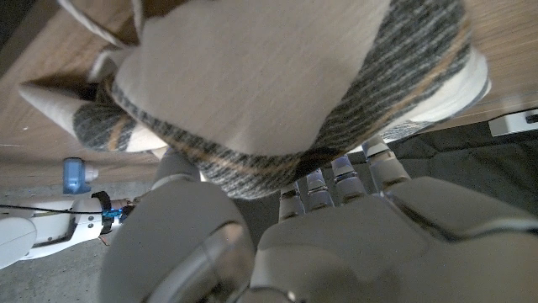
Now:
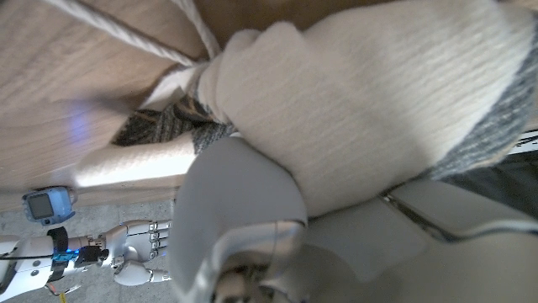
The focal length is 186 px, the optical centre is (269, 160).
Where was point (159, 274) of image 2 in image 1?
hidden
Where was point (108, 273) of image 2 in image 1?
hidden
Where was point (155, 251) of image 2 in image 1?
hidden
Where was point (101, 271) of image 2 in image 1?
hidden
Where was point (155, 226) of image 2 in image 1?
hidden
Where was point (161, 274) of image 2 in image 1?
hidden
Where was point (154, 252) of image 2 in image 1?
hidden
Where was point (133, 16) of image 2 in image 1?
out of view
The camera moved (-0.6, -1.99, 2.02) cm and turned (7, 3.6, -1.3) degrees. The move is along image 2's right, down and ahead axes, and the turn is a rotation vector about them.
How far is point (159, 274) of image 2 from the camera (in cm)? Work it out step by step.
In image 1: hidden, so can't triangulate
Depth by eye ≈ 46.3 cm
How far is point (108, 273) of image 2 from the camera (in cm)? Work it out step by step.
In image 1: hidden, so can't triangulate
Depth by eye ≈ 79.6 cm
